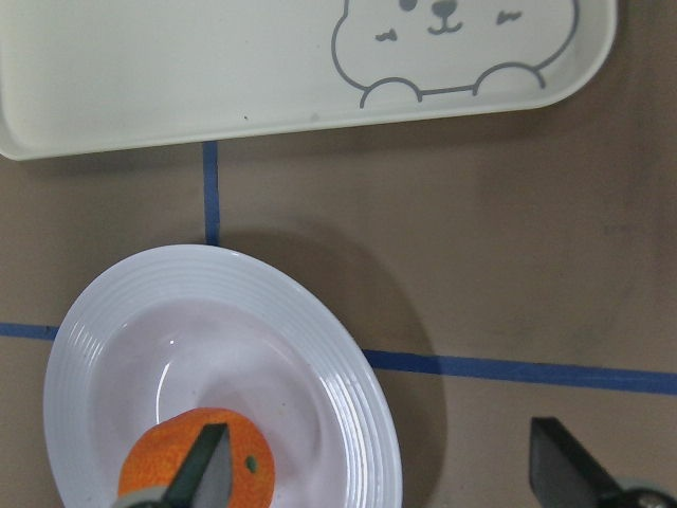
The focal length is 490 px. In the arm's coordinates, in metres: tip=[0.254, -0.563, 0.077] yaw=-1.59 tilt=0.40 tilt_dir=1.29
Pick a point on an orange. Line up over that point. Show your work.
Orange: at (151, 465)
Spot straight below the gripper: (437, 364)
Error right in the picture: about -0.123 m
Error up in the picture: about -0.041 m
Picture right, in the arm's axes = (cos(yaw), sin(yaw)) = (cos(-1.59), sin(-1.59)) = (-0.019, -1.000)
Picture up, in the arm's axes = (-sin(yaw), cos(yaw)) = (1.000, -0.019)
Move = error right * picture right + error up * picture up = -0.123 * (-0.019, -1.000) + (-0.041) * (1.000, -0.019) = (-0.039, 0.124) m
Target = tip + move = (0.254, -0.563) + (-0.039, 0.124) = (0.215, -0.439) m
Length of the move = sqrt((-0.039)^2 + 0.124^2) = 0.130 m
Already lined up (within 0.02 m)? 0.130 >= 0.02, so no
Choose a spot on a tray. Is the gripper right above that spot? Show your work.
Tray: at (99, 74)
Spot straight below the gripper: (437, 364)
Error right in the picture: about -0.202 m
Error up in the picture: about 0.172 m
Picture right, in the arm's axes = (cos(yaw), sin(yaw)) = (cos(-1.59), sin(-1.59)) = (-0.019, -1.000)
Picture up, in the arm's axes = (-sin(yaw), cos(yaw)) = (1.000, -0.019)
Move = error right * picture right + error up * picture up = -0.202 * (-0.019, -1.000) + 0.172 * (1.000, -0.019) = (0.176, 0.199) m
Target = tip + move = (0.254, -0.563) + (0.176, 0.199) = (0.430, -0.364) m
Length of the move = sqrt(0.176^2 + 0.199^2) = 0.266 m
Lined up (within 0.02 m)? 0.266 >= 0.02, so no
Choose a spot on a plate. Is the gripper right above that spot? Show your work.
Plate: at (182, 328)
Spot straight below the gripper: (437, 364)
Error right in the picture: about -0.140 m
Error up in the picture: about 0.016 m
Picture right, in the arm's axes = (cos(yaw), sin(yaw)) = (cos(-1.59), sin(-1.59)) = (-0.019, -1.000)
Picture up, in the arm's axes = (-sin(yaw), cos(yaw)) = (1.000, -0.019)
Move = error right * picture right + error up * picture up = -0.140 * (-0.019, -1.000) + 0.016 * (1.000, -0.019) = (0.019, 0.140) m
Target = tip + move = (0.254, -0.563) + (0.019, 0.140) = (0.273, -0.423) m
Length of the move = sqrt(0.019^2 + 0.140^2) = 0.141 m
Lined up (within 0.02 m)? 0.141 >= 0.02, so no
